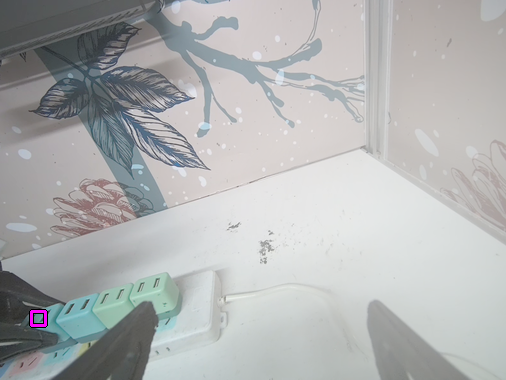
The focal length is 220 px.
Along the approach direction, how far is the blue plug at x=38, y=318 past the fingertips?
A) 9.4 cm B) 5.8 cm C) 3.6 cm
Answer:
A
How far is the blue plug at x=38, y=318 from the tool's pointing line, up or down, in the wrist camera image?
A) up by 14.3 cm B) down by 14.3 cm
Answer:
B
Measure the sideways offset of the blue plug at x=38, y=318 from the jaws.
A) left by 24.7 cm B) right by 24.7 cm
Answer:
A
